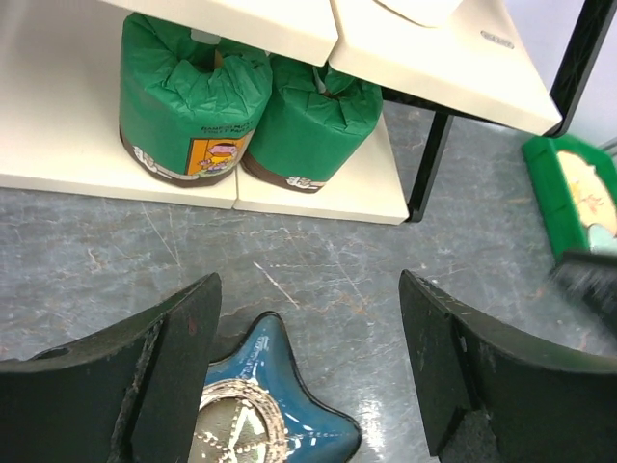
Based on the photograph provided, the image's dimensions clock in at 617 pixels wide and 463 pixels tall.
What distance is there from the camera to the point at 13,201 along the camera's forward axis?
0.318 m

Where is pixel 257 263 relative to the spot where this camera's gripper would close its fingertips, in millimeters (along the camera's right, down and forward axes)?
(-57, 14, 251)

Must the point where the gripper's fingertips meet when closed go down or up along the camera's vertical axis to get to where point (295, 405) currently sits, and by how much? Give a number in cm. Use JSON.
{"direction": "down", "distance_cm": 13.6}

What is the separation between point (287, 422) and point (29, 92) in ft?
1.229

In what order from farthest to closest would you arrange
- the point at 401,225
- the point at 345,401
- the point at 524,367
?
the point at 401,225
the point at 345,401
the point at 524,367

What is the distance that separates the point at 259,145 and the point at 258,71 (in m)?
0.087

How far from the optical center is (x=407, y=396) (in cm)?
42.2

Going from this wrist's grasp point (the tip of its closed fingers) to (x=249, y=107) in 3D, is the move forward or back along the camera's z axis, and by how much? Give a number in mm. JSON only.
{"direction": "forward", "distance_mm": 139}

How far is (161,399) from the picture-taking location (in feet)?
0.296

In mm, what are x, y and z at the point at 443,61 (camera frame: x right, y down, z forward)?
(96, -126, 276)

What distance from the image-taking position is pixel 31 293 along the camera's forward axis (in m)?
0.299

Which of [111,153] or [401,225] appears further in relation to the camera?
[401,225]

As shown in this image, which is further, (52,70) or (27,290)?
(52,70)

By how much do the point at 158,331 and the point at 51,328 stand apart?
273 mm

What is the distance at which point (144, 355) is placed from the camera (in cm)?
8.1

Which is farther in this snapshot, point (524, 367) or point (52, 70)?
point (52, 70)

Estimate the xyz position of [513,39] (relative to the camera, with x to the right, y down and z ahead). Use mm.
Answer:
(196, -190, 366)

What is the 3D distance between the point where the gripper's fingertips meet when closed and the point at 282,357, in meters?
0.211

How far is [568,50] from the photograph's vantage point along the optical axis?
34.7 cm

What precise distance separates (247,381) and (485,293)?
38.0 cm

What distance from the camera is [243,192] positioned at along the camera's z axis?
39.5cm

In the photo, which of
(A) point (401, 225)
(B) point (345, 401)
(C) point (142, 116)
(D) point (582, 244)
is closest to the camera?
(C) point (142, 116)

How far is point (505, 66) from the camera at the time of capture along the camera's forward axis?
0.330m

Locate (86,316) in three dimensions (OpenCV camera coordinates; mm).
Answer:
(-189, 69, 310)

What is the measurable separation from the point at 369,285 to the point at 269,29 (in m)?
0.321

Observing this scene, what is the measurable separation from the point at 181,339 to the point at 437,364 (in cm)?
7.1

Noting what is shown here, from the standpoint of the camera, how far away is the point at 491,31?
0.349 meters
